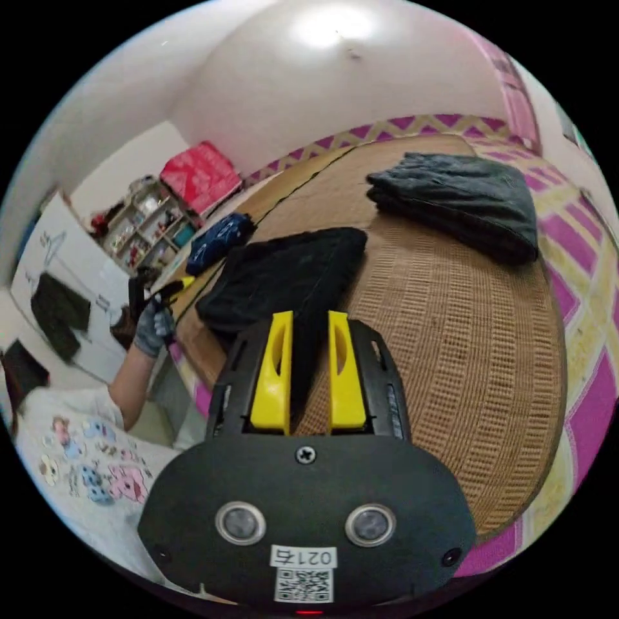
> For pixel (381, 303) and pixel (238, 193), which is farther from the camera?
pixel (238, 193)
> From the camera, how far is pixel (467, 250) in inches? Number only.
8.5
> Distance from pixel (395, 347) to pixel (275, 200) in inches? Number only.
37.3
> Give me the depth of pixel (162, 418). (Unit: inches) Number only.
55.9
